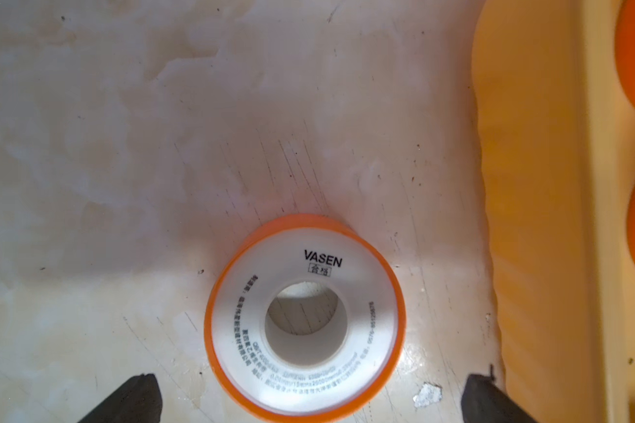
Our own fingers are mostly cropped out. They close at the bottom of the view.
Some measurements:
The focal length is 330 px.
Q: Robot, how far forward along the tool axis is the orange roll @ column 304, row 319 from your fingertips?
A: 43 millimeters.
